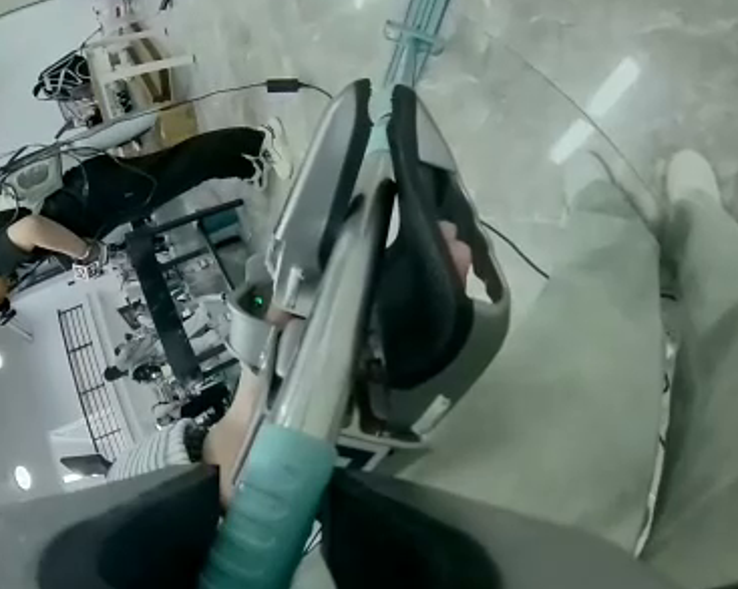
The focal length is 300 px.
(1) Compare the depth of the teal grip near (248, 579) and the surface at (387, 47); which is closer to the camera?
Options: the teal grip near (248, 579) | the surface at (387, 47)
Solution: the teal grip near (248, 579)
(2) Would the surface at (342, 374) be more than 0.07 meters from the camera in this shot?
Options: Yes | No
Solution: Yes
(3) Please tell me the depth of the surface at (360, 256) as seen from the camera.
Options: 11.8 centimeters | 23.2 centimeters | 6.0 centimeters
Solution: 11.8 centimeters
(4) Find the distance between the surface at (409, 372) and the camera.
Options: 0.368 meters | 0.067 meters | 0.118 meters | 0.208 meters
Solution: 0.118 meters
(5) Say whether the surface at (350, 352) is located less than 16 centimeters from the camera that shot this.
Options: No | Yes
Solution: Yes
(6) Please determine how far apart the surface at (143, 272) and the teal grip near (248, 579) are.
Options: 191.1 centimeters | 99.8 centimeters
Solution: 191.1 centimeters
